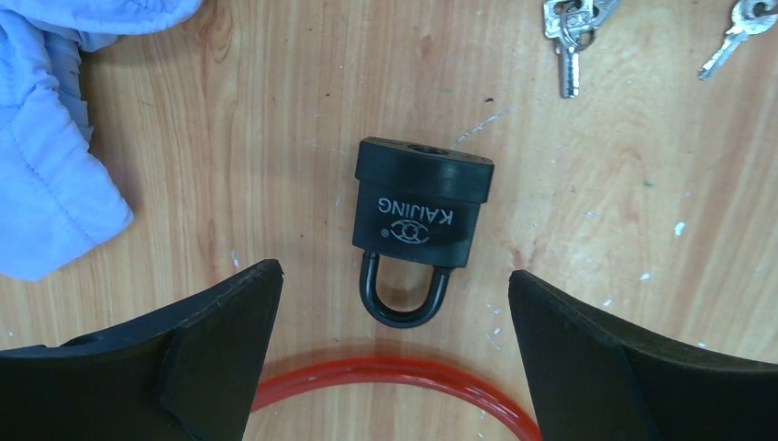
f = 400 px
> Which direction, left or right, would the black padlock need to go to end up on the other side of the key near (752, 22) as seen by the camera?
right
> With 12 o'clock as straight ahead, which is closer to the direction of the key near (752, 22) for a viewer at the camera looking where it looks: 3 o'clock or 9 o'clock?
3 o'clock
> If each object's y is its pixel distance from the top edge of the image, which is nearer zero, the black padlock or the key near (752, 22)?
the key
